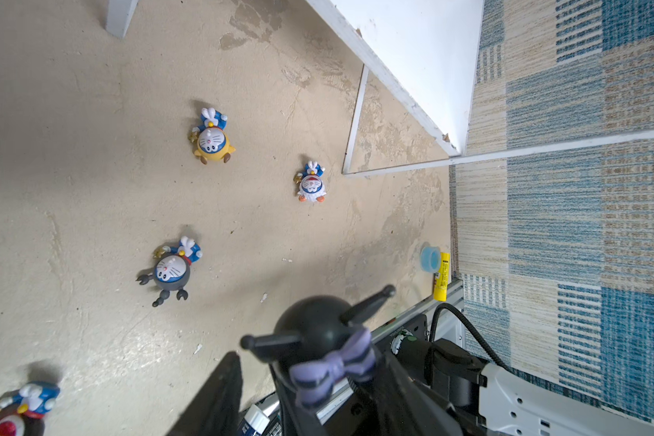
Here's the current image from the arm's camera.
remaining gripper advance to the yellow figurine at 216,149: 183 millimetres
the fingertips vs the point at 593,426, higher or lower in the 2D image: higher
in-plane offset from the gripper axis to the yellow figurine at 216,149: 87 millimetres to the left, 32 millimetres up
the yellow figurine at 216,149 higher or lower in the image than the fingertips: higher
